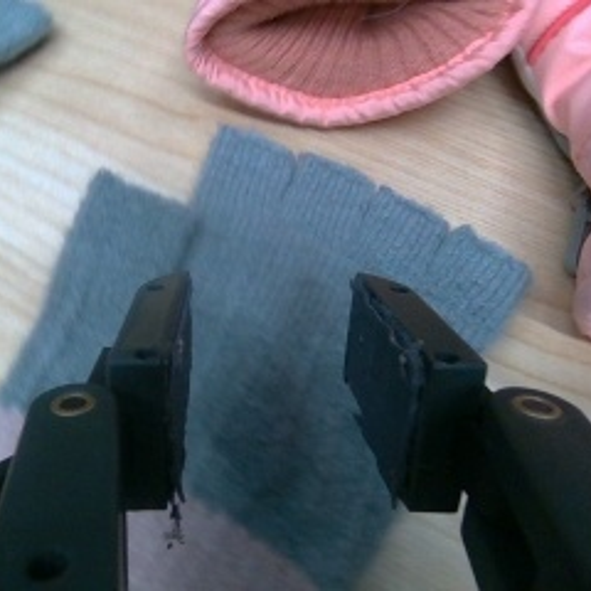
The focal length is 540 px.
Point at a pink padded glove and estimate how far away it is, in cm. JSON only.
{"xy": [328, 62], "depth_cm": 16.1}
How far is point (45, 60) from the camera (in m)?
0.185
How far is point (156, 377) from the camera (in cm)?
6.9
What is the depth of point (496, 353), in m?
0.142
